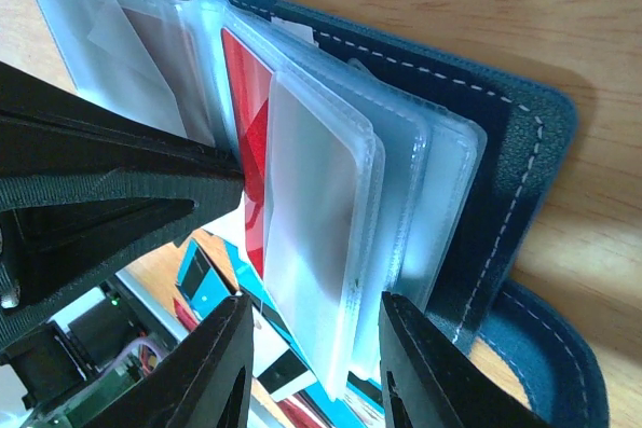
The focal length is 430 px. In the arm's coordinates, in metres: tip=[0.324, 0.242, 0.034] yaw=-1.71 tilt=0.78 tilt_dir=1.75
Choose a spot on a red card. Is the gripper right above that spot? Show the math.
Red card: pixel (249, 76)
Spot straight below the gripper: (327, 307)
Offset right in the picture ≈ -0.032 m
Offset up in the picture ≈ 0.043 m
Picture right, in the arm's axes = (cos(yaw), sin(yaw)) = (cos(-1.71), sin(-1.71)) = (-0.139, -0.990)
Picture up, in the arm's axes = (-sin(yaw), cos(yaw)) = (0.990, -0.139)
Move = offset right · picture right + offset up · picture up = -0.032 · (-0.139, -0.990) + 0.043 · (0.990, -0.139) = (0.047, 0.026) m
New position = tip + move = (0.324, 0.242) + (0.047, 0.026) = (0.371, 0.268) m
Distance to move = √(0.047² + 0.026²) = 0.054 m
Lined up (within 0.02 m)? 0.054 ≥ 0.02, so no
